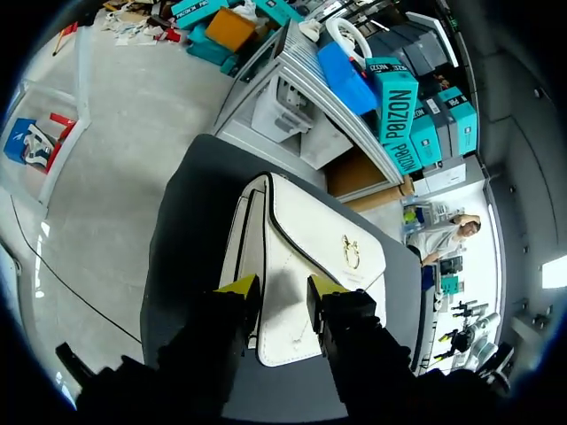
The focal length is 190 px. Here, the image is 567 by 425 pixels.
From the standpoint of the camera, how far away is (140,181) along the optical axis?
2.293 feet

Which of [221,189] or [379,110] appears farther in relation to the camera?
[379,110]

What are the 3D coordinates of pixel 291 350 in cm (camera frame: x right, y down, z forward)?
(0.5, 8.0, 8.6)

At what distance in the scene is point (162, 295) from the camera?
0.383 ft

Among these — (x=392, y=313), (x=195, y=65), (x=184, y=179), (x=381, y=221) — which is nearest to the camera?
(x=184, y=179)

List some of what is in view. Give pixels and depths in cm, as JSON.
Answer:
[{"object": "bag", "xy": [310, 266], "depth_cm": 12.4}]

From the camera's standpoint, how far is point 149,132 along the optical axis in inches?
29.93

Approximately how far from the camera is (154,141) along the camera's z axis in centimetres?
77.8

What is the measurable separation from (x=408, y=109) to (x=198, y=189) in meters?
0.759

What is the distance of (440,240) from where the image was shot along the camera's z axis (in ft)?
4.553

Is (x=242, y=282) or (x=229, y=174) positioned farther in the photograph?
(x=229, y=174)

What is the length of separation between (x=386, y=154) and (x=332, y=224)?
0.865m

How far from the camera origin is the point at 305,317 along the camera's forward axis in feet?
0.342

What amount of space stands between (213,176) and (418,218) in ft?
16.224

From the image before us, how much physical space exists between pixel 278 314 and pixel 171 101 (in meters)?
1.282

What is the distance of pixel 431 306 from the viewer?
3.865 feet

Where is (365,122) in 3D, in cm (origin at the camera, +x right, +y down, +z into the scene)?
(35.0, -37.5, 68.1)

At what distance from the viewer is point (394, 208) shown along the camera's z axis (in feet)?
11.719
